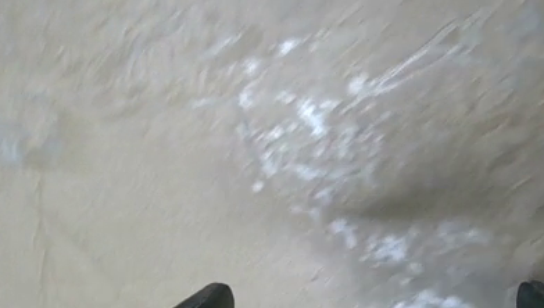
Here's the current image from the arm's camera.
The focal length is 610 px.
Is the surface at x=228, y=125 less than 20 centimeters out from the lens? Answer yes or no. yes
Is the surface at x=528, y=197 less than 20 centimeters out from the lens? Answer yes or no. yes
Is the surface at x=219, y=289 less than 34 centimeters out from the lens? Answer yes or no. yes
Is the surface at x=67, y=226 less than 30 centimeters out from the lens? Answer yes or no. yes
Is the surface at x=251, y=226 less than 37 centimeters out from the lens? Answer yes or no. yes
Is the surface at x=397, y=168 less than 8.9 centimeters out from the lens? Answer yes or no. no
